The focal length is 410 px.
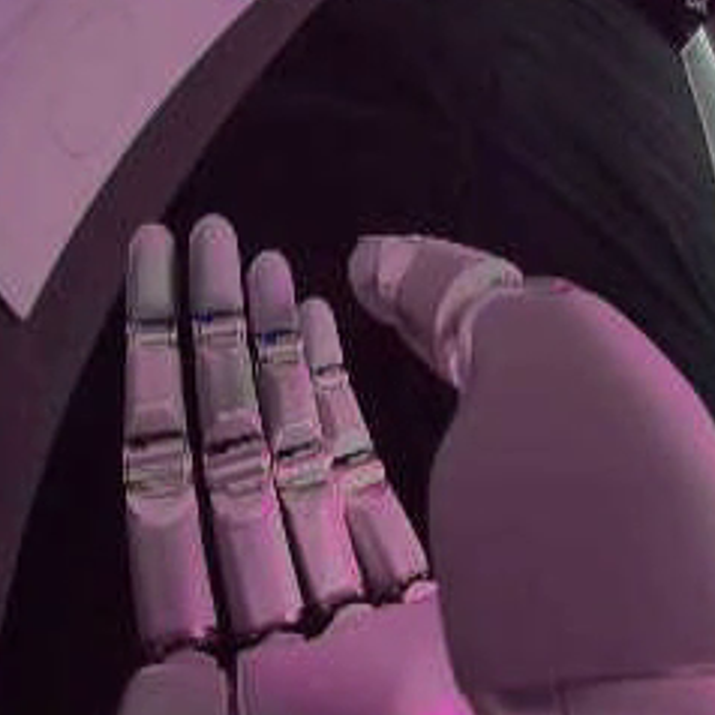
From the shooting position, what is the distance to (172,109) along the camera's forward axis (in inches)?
11.01

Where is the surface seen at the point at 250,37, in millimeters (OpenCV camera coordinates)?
(-111, -240, 339)

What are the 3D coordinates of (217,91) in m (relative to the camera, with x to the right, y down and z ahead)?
(-0.133, -0.190, 0.332)

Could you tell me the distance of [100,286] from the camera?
0.267 metres

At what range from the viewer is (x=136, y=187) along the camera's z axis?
0.901ft

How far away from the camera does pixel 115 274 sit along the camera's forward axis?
0.928ft

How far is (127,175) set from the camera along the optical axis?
0.257m

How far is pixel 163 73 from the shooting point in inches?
8.87

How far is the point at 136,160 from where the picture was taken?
26.1cm

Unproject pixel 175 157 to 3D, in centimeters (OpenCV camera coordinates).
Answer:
(-15.6, -13.1, 31.2)

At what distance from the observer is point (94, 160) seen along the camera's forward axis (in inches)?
7.76

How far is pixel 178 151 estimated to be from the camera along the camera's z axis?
0.313 meters
